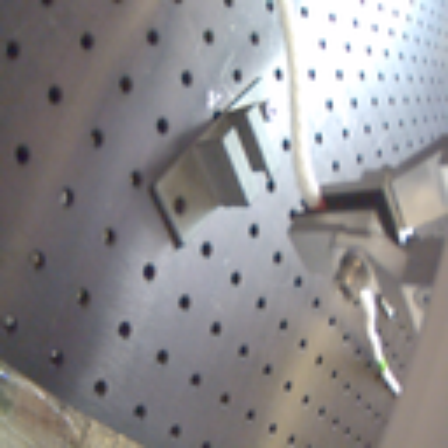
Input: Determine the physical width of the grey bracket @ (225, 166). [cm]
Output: Approx. 3.5 cm.
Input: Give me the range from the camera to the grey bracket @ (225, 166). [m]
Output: Approx. 0.175 m.
